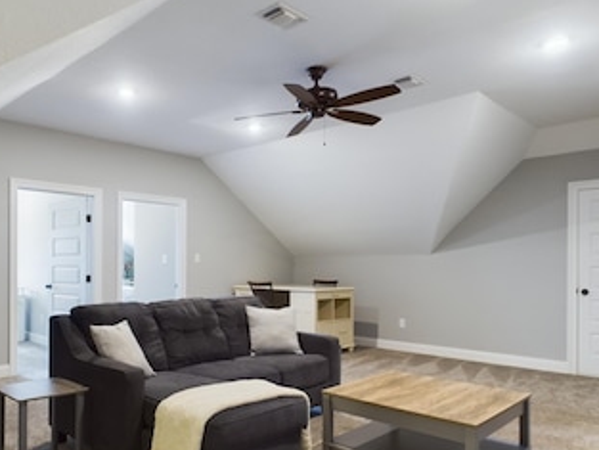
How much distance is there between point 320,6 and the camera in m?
2.99

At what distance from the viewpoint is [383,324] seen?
6968 mm

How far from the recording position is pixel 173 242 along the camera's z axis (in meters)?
6.59

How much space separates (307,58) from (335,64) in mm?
261

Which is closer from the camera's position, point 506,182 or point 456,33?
point 456,33

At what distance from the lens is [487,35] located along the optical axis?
357 cm

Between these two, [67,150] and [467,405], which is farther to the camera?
[67,150]

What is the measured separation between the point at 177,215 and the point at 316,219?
189 cm

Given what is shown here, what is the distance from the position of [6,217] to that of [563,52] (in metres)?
4.92

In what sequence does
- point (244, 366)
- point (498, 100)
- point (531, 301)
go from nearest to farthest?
point (244, 366) < point (498, 100) < point (531, 301)

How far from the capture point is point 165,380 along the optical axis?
2885mm

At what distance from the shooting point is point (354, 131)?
5.34m

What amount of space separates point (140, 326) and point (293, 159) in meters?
3.32

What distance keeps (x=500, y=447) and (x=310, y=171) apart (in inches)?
146

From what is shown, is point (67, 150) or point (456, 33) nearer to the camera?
point (456, 33)

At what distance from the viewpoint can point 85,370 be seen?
2.68 meters

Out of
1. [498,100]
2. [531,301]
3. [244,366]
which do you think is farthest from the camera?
[531,301]

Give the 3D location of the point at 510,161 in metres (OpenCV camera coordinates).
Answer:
(2.24, -0.67, 6.04)

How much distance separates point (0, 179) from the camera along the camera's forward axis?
456 cm

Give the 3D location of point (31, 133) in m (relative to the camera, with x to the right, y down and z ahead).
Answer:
(-2.82, -0.96, 4.84)

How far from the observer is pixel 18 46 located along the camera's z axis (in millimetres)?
1885

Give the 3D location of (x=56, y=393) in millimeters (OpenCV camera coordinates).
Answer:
(-1263, 873, 2347)

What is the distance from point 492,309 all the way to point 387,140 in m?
2.43
